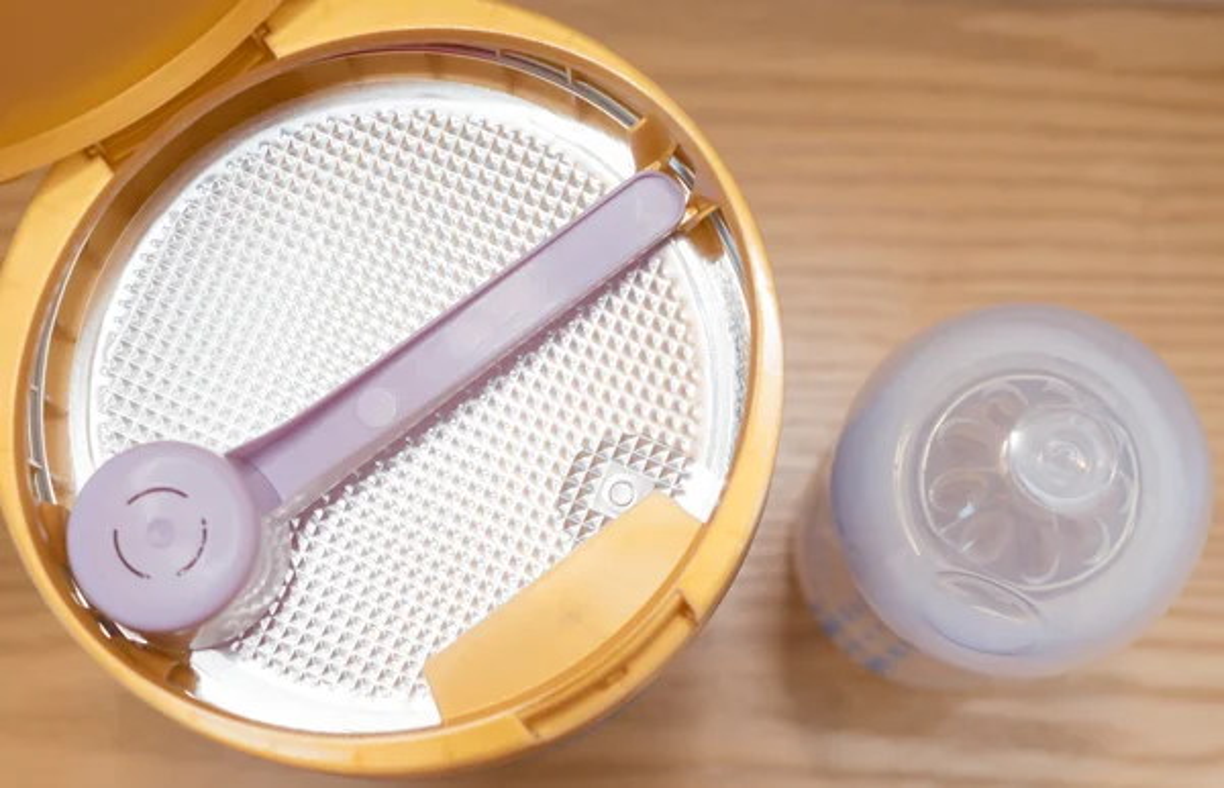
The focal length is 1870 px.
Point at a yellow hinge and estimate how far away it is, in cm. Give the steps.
Location: (184, 99)
Opposite edges: (96, 156), (266, 33)
Size in pixels = sqrt((266 - 96)**2 + (156 - 33)**2) = 210 px
Real size ~ 3.6 cm
Depth = focal length * real size / size in pixels = 1870 * 3.6 / 210 = 32.1 cm
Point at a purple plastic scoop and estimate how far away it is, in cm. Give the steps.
Location: (221, 503)
Opposite edges: (86, 595), (680, 197)
Size in pixels = sqrt((680 - 86)**2 + (595 - 197)**2) = 715 px
Real size ~ 12.0 cm
Depth = focal length * real size / size in pixels = 1870 * 12.0 / 715 = 31.4 cm
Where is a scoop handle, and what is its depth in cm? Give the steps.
Location: (462, 343)
Opposite edges: (270, 482), (682, 188)
Size in pixels = sqrt((682 - 270)**2 + (482 - 188)**2) = 506 px
Real size ~ 8.6 cm
Depth = focal length * real size / size in pixels = 1870 * 8.6 / 506 = 31.8 cm
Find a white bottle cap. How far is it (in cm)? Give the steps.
Location: (1023, 490)
Opposite edges: (843, 548), (1202, 433)
Size in pixels = sqrt((1202 - 843)**2 + (548 - 433)**2) = 377 px
Real size ~ 6.4 cm
Depth = focal length * real size / size in pixels = 1870 * 6.4 / 377 = 31.7 cm
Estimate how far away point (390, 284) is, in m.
0.331
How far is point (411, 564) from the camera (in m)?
0.322
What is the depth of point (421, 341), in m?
0.318
